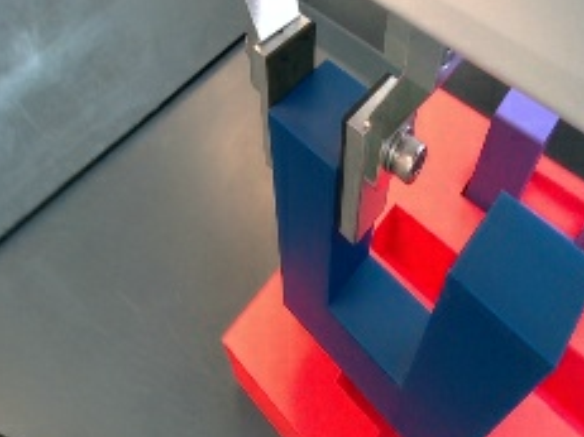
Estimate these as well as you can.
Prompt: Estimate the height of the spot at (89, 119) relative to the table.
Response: About 0.021 metres.

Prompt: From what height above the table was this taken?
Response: About 0.266 metres.

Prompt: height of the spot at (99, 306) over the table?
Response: About 0.000 metres.

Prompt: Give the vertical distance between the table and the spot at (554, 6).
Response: About 0.231 metres.

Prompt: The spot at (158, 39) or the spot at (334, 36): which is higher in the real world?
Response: The spot at (158, 39).

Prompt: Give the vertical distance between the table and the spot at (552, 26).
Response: About 0.229 metres.

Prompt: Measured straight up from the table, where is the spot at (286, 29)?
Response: About 0.188 metres.

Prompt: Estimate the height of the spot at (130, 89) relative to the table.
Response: About 0.020 metres.

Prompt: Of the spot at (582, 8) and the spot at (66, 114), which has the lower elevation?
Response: The spot at (66, 114).

